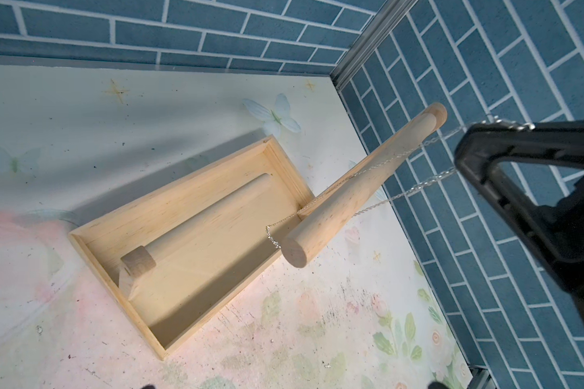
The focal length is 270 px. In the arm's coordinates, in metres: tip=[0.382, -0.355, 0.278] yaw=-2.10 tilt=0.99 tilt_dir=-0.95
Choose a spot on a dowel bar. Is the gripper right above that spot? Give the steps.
Dowel bar: at (356, 184)
Where the gripper would land: (167, 366)
Offset right in the image ≈ 0.058 m
Offset up in the image ≈ 0.105 m
Image right, in the arm's axes = (cos(yaw), sin(yaw)) = (cos(-2.10), sin(-2.10)) = (-0.505, -0.863)
Image up, in the arm's axes = (-sin(yaw), cos(yaw)) = (0.863, -0.505)
Move = offset right * image right + offset up * image up = 0.058 * (-0.505, -0.863) + 0.105 * (0.863, -0.505) = (0.061, -0.103) m
Goal = tip + move = (0.382, -0.355) + (0.061, -0.103) = (0.443, -0.458) m
Distance to move = sqrt(0.061^2 + (-0.103)^2) = 0.120 m
Lined up (within 0.02 m)? 0.120 >= 0.02, so no
